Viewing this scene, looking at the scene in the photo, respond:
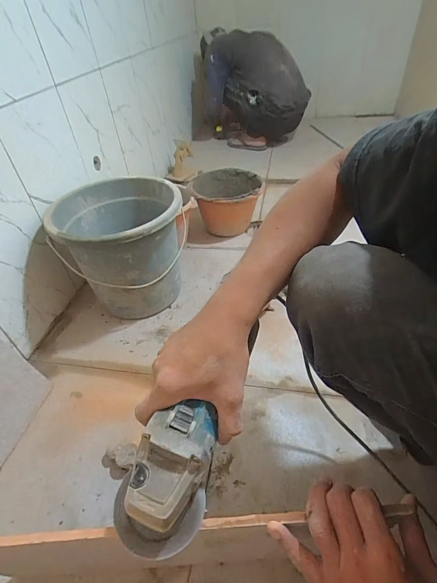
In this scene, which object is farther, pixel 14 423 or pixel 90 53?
pixel 90 53

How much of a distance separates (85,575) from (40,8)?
1.16 m

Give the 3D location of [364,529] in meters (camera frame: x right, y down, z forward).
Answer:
(0.125, 0.204, 0.278)

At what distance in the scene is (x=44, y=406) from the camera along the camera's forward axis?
70.0 cm

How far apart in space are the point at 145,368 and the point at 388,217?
2.000ft

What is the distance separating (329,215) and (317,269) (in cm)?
9.5

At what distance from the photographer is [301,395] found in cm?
65.7

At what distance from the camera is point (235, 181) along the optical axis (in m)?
1.18

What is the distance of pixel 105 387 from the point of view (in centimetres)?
72.2

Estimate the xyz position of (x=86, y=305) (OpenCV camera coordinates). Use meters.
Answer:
(-0.376, 0.039, 0.929)

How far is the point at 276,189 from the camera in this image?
4.339 ft

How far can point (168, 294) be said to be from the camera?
2.840ft

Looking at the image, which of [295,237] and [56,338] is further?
[56,338]

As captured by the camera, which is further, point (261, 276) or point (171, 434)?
point (261, 276)

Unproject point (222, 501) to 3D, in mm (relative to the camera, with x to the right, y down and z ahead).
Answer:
(7, 339, 525)

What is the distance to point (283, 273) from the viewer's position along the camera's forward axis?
1.160 ft

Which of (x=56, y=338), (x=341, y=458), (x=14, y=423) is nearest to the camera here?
(x=341, y=458)

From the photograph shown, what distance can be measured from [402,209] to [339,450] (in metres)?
0.46

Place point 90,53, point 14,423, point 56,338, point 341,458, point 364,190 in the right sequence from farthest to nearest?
point 90,53, point 56,338, point 14,423, point 341,458, point 364,190

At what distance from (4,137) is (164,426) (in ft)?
2.43

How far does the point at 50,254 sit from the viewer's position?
2.797 ft

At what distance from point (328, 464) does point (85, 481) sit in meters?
0.43

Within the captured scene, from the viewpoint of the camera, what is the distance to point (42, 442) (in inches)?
25.09
